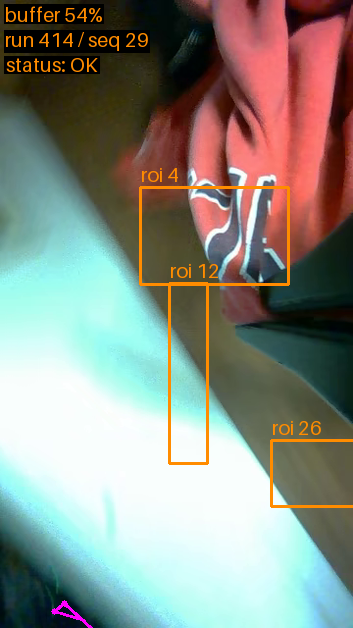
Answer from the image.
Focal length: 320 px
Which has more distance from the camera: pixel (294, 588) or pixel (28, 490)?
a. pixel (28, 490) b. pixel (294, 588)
b. pixel (294, 588)
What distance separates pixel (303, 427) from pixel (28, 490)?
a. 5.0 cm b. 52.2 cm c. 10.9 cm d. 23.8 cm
b. 52.2 cm
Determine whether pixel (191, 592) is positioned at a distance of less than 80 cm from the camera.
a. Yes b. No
a. Yes
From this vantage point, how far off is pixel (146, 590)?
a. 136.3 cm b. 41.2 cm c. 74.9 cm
b. 41.2 cm
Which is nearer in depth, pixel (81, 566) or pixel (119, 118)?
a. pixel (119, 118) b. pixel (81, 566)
b. pixel (81, 566)
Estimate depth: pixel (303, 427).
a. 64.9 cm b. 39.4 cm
a. 64.9 cm
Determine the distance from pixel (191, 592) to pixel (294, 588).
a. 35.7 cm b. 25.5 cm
a. 35.7 cm
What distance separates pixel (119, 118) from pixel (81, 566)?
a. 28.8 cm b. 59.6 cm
b. 59.6 cm
